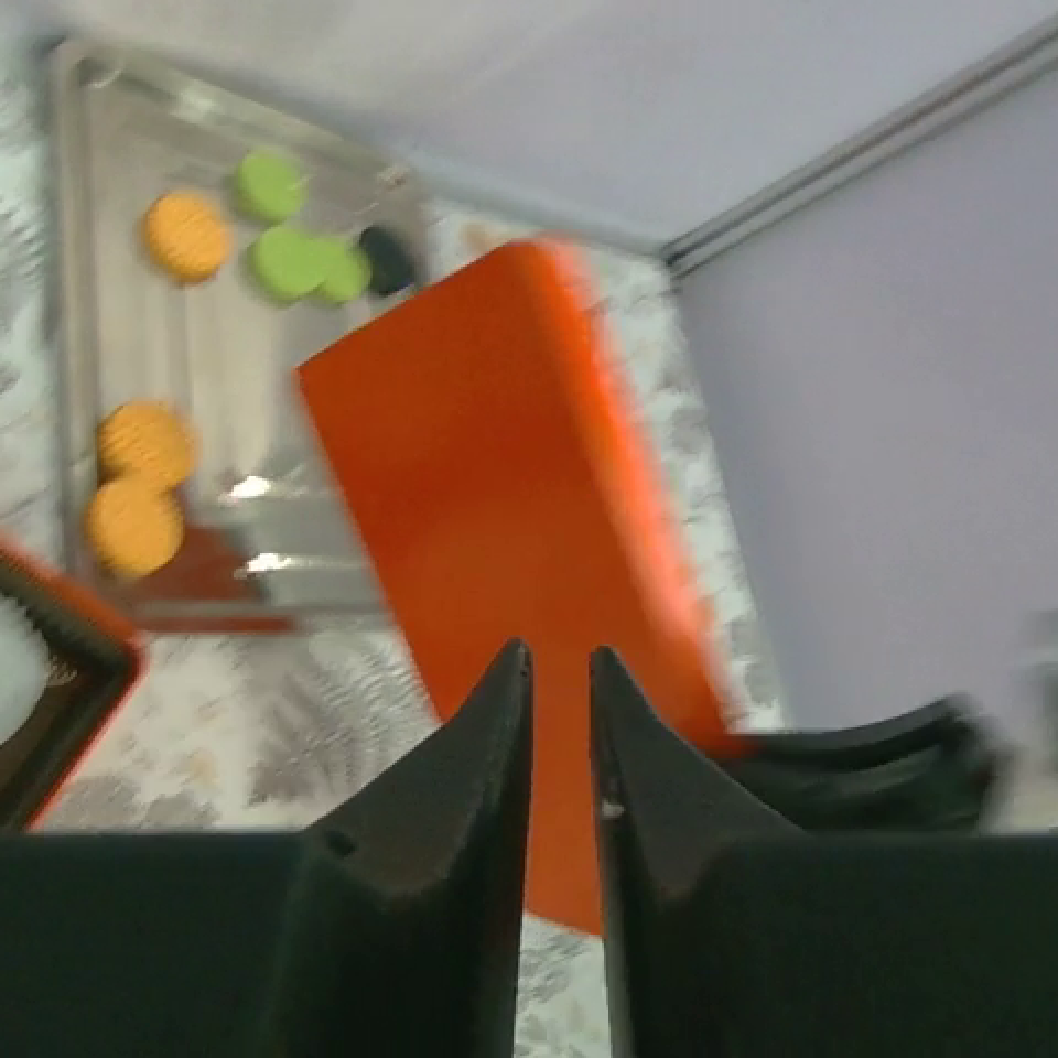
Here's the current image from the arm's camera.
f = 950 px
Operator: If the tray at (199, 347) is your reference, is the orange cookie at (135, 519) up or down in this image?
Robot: down
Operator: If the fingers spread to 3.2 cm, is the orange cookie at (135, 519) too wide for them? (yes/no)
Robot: yes
